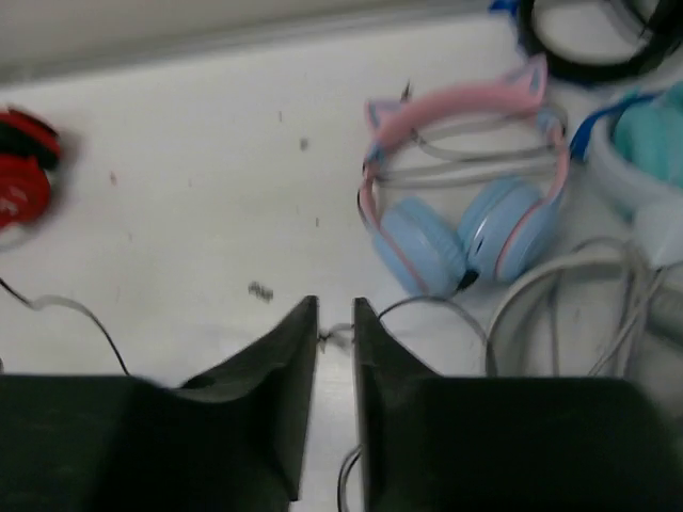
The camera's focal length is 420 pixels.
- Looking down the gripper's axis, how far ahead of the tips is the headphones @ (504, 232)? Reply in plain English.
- In the gripper's forward direction, the gap from the tips to the headphones @ (504, 232) measures 12.3 cm.
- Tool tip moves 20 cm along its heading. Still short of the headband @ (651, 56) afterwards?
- Yes.
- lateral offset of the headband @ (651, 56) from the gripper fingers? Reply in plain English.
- The left-right offset of the headband @ (651, 56) with respect to the end effector is 26.3 cm right.
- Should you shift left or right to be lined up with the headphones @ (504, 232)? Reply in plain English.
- The lateral correction needed for the headphones @ (504, 232) is to the right.
